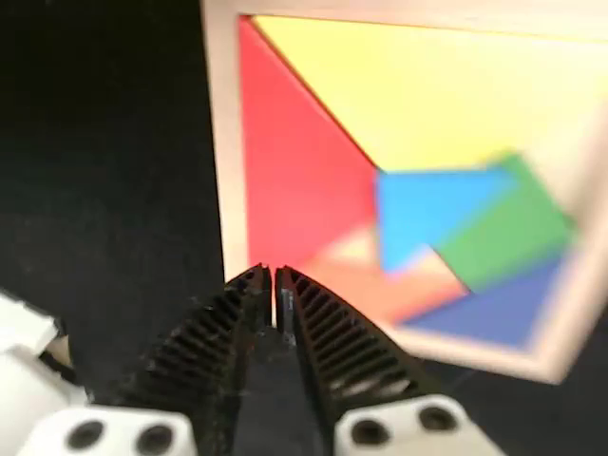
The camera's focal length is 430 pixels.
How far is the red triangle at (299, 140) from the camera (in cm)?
12.7
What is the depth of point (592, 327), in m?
0.151
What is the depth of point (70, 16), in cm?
12.2
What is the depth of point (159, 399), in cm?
8.2
